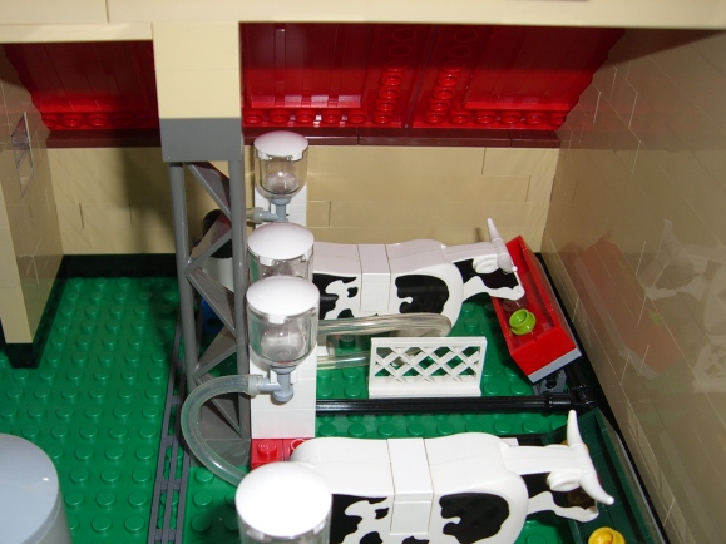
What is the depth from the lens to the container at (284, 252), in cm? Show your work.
Edges: (247, 252), (313, 252)
Actual span parallel to the image plane ~ 1.6 cm
Span in pixels = 313 - 247 = 66 px
Focal length ~ 880 px
Distance from the camera = focal length * actual span / span in pixels = 880 * 1.6 / 66 = 21.3 cm
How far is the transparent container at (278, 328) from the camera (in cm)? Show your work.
Edges: (282, 275), (282, 368)
Actual span parallel to the image plane ~ 2.1 cm
Span in pixels = 368 - 275 = 93 px
Distance from the camera = focal length * actual span / span in pixels = 880 * 2.1 / 93 = 19.9 cm
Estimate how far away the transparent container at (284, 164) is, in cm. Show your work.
Edges: (279, 130), (279, 199)
Actual span parallel to the image plane ~ 2.0 cm
Span in pixels = 199 - 130 = 69 px
Distance from the camera = focal length * actual span / span in pixels = 880 * 2.0 / 69 = 25.5 cm
